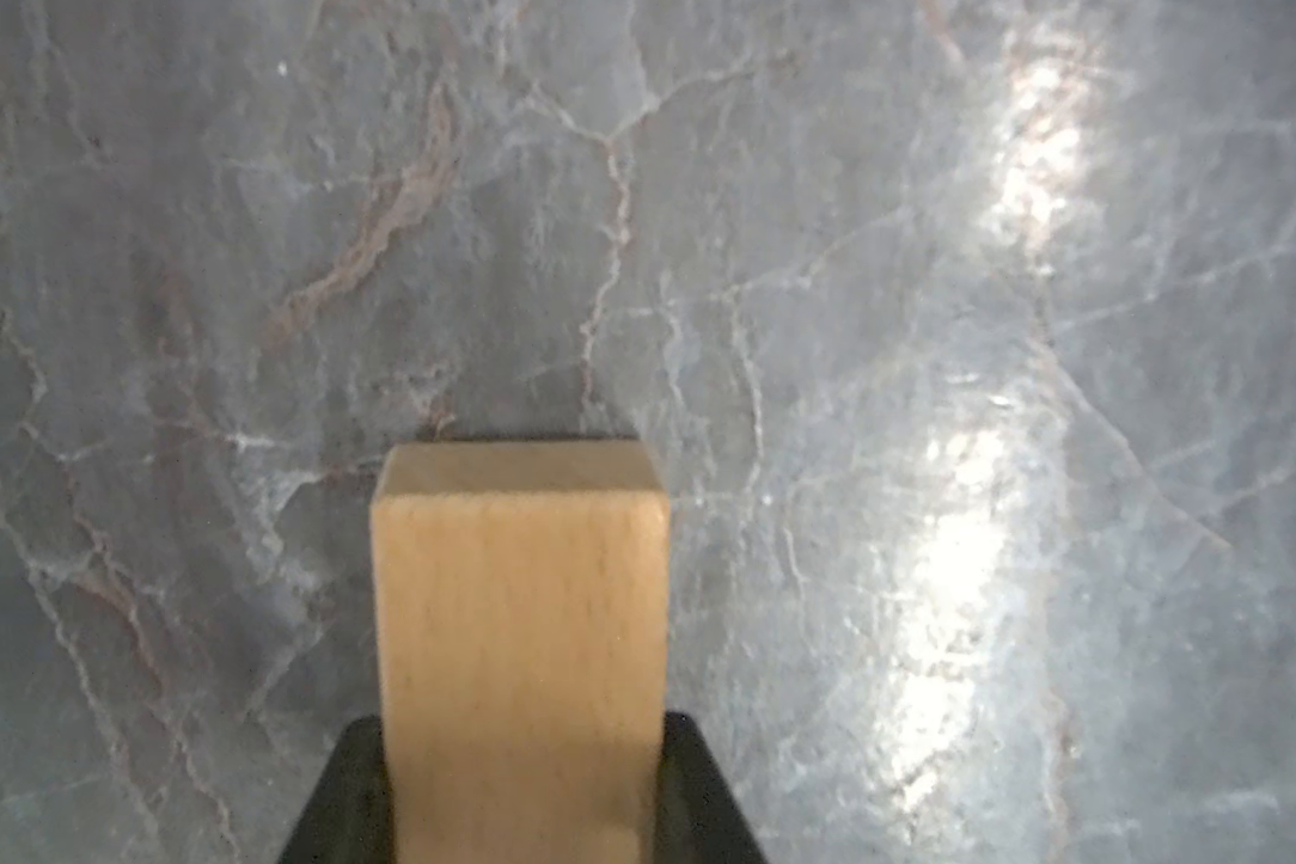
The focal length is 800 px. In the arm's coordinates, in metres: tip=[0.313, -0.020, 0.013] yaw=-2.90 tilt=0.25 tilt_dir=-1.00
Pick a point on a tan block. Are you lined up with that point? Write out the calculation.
Tan block: pixel (529, 749)
Spot straight below the gripper: (535, 782)
Offset right in the picture ≈ 0.000 m
Offset up in the picture ≈ 0.013 m
Picture right, in the arm's axes = (cos(yaw), sin(yaw)) = (cos(-2.90), sin(-2.90)) = (-0.971, -0.239)
Picture up, in the arm's axes = (-sin(yaw), cos(yaw)) = (0.239, -0.971)
Move = offset right · picture right + offset up · picture up = 0.000 · (-0.971, -0.239) + 0.013 · (0.239, -0.971) = (0.003, -0.013) m
Goal = tip + move = (0.313, -0.020) + (0.003, -0.013) = (0.316, -0.033) m
Distance to move = √(0.003² + (-0.013)²) = 0.013 m
Lined up (within 0.02 m)? 0.013 < 0.02, so yes
